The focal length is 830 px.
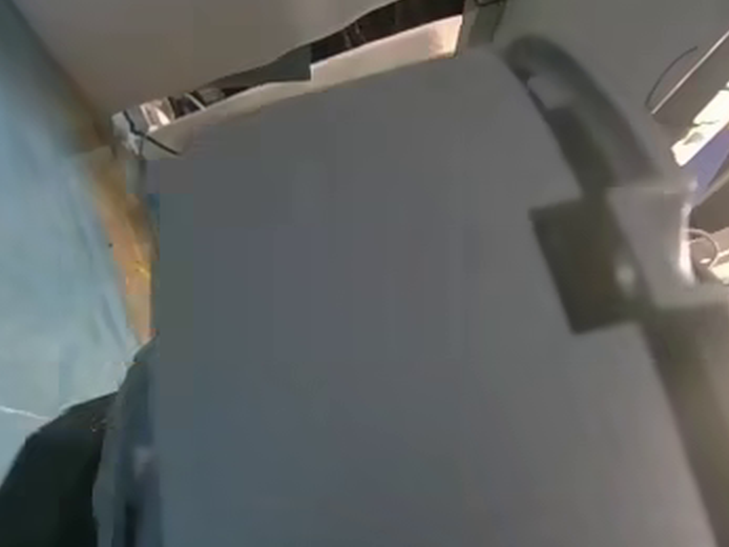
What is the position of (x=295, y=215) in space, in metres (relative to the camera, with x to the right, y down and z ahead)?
(-0.005, -0.004, 0.065)

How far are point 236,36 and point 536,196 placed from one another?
0.82 meters

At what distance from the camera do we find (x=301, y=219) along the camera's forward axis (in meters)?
0.07

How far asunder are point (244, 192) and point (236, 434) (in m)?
0.02

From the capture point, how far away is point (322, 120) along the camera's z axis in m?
0.07

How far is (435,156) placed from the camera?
0.07m

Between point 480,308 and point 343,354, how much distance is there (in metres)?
0.01

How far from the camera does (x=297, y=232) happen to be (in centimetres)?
6.4

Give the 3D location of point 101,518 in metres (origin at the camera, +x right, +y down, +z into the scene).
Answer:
(-0.022, 0.020, 0.066)

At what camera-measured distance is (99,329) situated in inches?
20.98

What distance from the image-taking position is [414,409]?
0.189 feet

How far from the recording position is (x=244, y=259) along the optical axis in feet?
0.21

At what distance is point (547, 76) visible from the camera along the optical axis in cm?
6.9

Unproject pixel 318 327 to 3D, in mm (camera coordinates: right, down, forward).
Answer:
(-3, 4, 61)

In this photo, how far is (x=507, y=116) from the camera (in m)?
0.07
